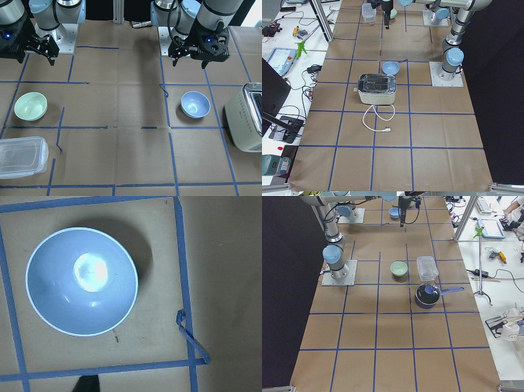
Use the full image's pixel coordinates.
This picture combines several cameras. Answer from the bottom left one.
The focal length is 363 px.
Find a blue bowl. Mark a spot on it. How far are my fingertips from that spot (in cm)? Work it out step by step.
Where the fingertips would meet: pixel (213, 377), depth ~ 16.0 cm
Blue bowl: pixel (90, 270), depth ~ 49.0 cm
Ahead = object depth - fingertip depth = 49.0 - 16.0 = 33.0 cm
Right of the fingertips ~ -14.1 cm
Down from the fingertips ~ -2.4 cm
Distance = sqrt(ahead**2 + right**2 + down**2) = sqrt(33.0**2 + (-14.1)**2 + (-2.4)**2) = 36.0 cm
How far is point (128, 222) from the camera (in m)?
0.48
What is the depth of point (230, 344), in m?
0.51
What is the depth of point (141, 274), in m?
0.50
